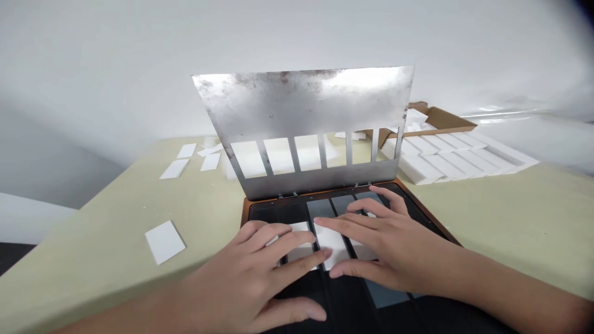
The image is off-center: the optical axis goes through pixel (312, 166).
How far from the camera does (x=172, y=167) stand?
361mm

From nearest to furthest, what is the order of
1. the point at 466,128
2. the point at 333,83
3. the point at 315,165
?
1. the point at 333,83
2. the point at 315,165
3. the point at 466,128

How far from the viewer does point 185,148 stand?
0.42 m

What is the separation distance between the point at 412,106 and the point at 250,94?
19.73 inches

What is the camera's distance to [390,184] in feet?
0.97

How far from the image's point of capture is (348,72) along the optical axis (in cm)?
19.1

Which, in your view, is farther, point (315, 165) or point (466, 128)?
point (466, 128)

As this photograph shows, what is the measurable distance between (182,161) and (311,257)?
0.42 meters

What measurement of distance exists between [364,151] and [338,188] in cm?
10.4

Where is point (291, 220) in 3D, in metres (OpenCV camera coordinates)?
(-0.034, 0.117, 0.238)

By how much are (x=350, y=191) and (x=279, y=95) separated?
239mm

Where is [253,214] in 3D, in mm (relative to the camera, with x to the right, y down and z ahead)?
(-102, 108, 249)

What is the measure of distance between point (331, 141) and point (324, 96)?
83 millimetres

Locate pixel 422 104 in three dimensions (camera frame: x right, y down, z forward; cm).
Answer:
(35.3, -26.2, 47.0)

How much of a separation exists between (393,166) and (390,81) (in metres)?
0.18

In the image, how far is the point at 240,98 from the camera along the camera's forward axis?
0.601ft

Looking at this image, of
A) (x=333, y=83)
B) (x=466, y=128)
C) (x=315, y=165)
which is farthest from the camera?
(x=466, y=128)

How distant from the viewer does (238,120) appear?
19.4cm

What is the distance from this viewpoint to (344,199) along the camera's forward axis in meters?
0.27

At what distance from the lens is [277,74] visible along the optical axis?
17.9cm

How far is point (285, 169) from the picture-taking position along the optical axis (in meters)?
0.24

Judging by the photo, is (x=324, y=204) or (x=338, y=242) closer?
(x=338, y=242)
